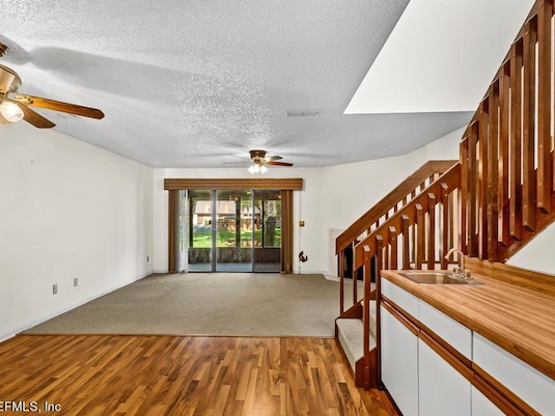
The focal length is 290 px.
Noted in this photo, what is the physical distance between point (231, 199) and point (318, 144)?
3.04 metres

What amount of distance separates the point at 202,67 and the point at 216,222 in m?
4.92

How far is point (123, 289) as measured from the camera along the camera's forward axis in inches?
201

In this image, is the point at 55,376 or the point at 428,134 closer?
the point at 55,376

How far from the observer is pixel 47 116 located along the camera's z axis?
10.6 feet

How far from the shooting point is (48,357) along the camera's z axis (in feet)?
8.98

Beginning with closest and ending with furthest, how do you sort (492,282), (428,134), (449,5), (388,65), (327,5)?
(327,5), (492,282), (449,5), (388,65), (428,134)

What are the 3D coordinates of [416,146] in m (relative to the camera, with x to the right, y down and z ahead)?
(2.20, -0.97, 4.63)

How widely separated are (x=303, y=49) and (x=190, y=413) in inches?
101

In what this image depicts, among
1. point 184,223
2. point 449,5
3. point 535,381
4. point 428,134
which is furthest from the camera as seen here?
point 184,223

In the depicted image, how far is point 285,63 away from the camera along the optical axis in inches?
82.0

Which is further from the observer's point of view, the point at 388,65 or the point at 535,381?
the point at 388,65

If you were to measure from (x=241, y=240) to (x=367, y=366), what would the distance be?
4.98 metres

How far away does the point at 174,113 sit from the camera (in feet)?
10.2

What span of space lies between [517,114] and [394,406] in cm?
203

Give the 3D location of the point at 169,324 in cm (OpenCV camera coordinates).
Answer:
(-132, 142, 355)

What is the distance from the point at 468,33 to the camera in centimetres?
294

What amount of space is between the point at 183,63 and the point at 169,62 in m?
0.09

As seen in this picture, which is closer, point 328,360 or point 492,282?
point 492,282

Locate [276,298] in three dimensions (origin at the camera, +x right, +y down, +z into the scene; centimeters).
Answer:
(-2, 143, 461)

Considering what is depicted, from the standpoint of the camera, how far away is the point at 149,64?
2.09m

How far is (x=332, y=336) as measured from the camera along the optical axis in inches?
125

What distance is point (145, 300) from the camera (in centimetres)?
451
